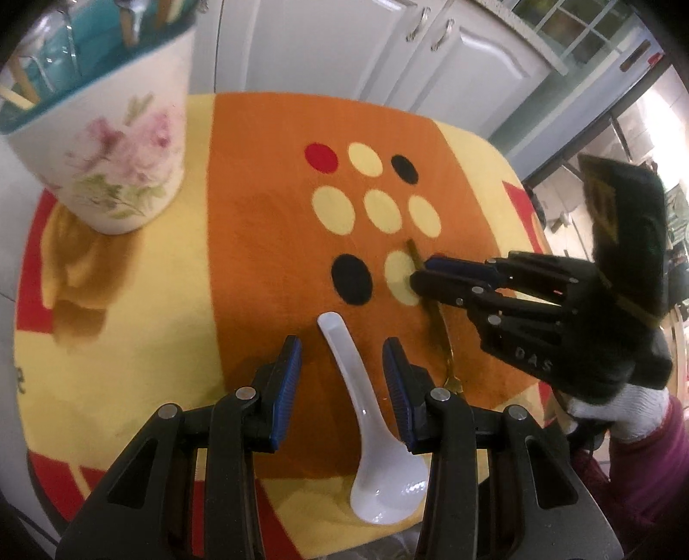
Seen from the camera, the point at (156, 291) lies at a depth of 12.9 centimeters.
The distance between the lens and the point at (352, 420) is 13.9 centimeters.
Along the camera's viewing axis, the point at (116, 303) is 11.7 centimeters out.
